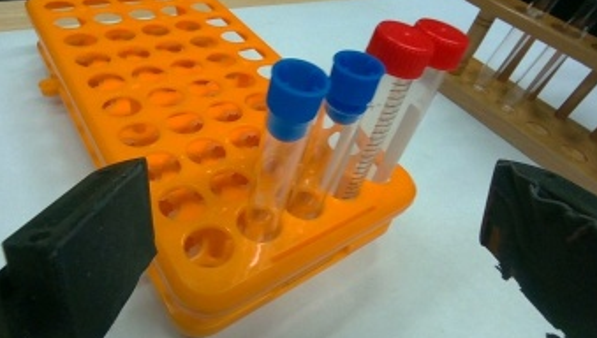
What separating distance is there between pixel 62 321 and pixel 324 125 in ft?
0.301

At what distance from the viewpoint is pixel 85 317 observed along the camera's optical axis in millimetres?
65

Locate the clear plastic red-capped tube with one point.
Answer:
(384, 118)

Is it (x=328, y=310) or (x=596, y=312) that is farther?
(x=328, y=310)

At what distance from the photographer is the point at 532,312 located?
209mm

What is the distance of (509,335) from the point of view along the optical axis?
0.197 metres

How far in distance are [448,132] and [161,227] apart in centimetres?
24.6

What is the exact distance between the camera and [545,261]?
0.250 feet

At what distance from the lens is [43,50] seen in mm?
224

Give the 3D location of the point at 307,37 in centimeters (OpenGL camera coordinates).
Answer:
(0.8, 12.9, -37.5)

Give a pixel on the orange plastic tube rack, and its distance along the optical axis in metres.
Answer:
(138, 102), 0.188 metres

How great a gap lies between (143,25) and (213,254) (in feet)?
0.555

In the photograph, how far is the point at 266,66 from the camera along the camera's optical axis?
0.776 ft

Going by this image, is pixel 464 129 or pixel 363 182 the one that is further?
pixel 464 129

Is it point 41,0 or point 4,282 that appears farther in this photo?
point 41,0

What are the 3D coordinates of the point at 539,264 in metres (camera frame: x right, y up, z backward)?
(0.048, -0.019, -0.077)

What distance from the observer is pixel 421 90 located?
147mm

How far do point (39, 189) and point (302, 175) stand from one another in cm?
14.7

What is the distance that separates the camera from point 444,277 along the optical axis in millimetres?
213
